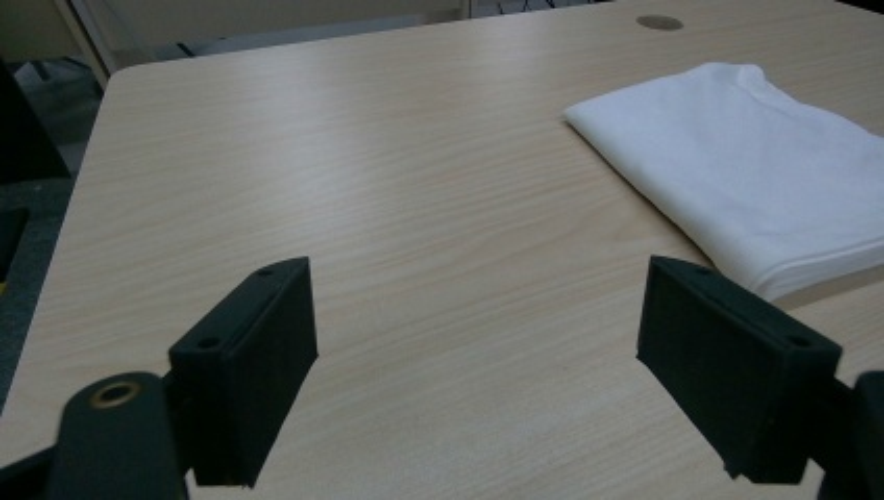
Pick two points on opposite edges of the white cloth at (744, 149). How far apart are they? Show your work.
Physical size ≈ 17.0 cm
Edge pixels: (668, 76), (868, 268)
Size in the image = √((868 - 668)² + (268 - 76)²) = 277 px
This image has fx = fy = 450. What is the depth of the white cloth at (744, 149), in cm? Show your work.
Depth = focal length · physical size / size in the image = 450 · 17.0 / 277 = 27.6 cm
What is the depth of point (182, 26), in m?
1.353
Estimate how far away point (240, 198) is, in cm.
27.1
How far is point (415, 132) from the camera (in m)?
0.327
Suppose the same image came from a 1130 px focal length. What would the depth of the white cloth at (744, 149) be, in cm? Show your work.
Depth = focal length · physical size / size in the image = 1130 · 17.0 / 277 = 69.4 cm
